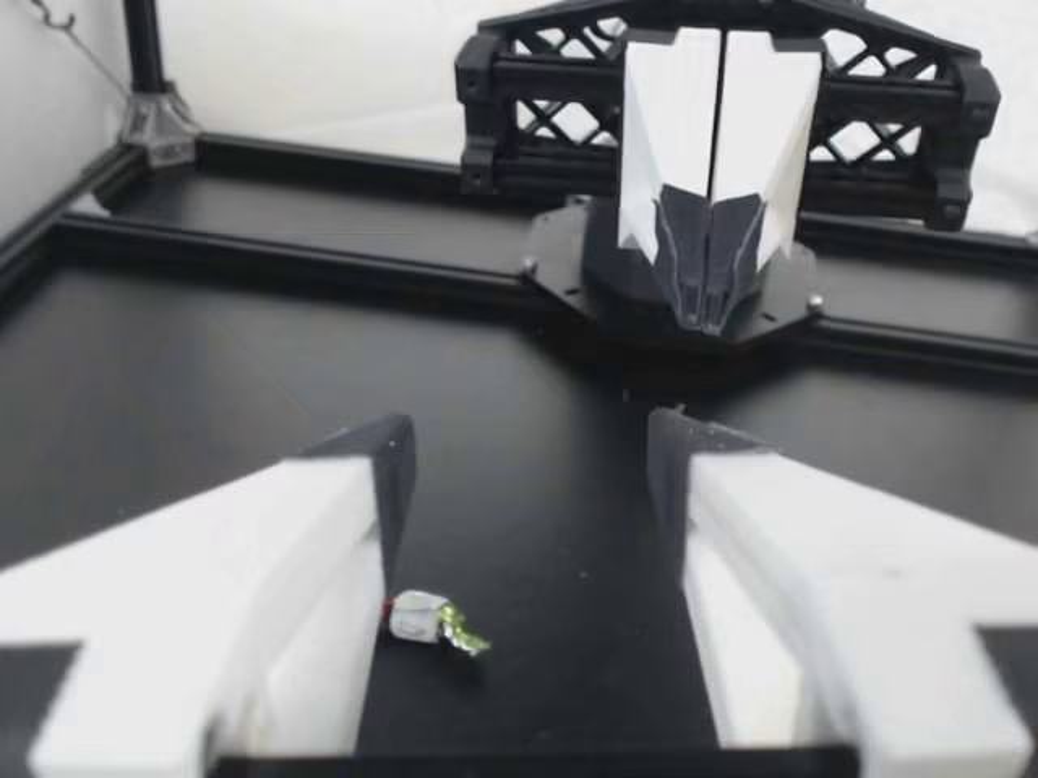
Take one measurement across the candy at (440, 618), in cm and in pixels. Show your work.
Physical size ≈ 1.9 cm
Opposite edges: (434, 645), (445, 599)
Size in the image = √((445 - 434)² + (645 - 599)²) = 47 px
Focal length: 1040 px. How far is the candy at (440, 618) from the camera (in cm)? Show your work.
Distance from the camera = focal length · physical size / size in the image = 1040 · 1.9 / 47 = 42.0 cm
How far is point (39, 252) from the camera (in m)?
0.67
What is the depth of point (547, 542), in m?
0.49
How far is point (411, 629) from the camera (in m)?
0.43
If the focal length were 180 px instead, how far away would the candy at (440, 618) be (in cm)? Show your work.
Distance from the camera = focal length · physical size / size in the image = 180 · 1.9 / 47 = 7.3 cm
